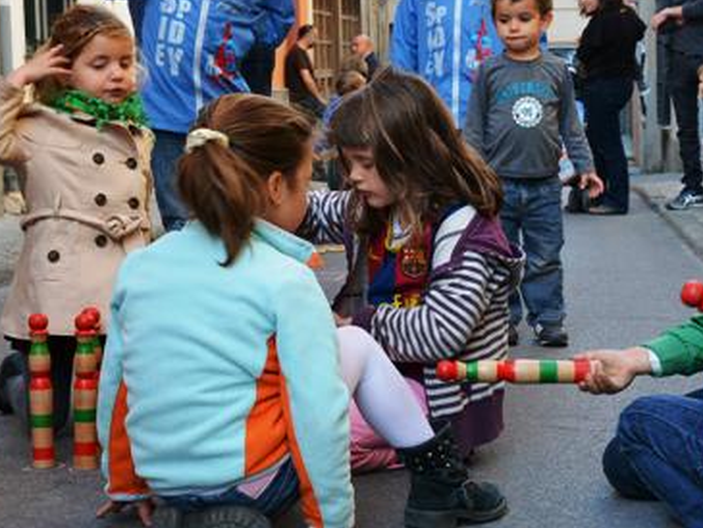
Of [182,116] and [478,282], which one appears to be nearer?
[478,282]

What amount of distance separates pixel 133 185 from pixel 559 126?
2184mm

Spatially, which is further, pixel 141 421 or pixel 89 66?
pixel 89 66

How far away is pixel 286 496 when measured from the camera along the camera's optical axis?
3.41 m

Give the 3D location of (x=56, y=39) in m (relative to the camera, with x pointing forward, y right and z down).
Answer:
(4.51, -0.87, -0.66)

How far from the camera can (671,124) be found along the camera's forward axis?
1839cm

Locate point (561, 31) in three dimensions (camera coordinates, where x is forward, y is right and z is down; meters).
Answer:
(46.96, 6.29, -6.97)

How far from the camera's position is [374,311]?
401 cm

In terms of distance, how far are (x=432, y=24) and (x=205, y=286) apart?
341 cm

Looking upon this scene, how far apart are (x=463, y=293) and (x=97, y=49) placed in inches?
52.9

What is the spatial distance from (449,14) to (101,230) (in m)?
2.43

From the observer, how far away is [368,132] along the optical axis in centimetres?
395

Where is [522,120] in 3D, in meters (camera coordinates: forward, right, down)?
(5.99, 0.65, -0.55)

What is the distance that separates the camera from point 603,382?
316 centimetres

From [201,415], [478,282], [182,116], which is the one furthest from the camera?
[182,116]

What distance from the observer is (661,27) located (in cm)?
1248

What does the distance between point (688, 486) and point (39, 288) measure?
2047 mm

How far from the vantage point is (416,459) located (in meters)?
3.67

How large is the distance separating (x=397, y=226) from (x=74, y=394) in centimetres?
101

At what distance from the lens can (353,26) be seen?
27468 millimetres

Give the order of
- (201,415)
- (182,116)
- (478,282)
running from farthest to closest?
(182,116)
(478,282)
(201,415)

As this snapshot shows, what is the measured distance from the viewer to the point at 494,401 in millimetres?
4204
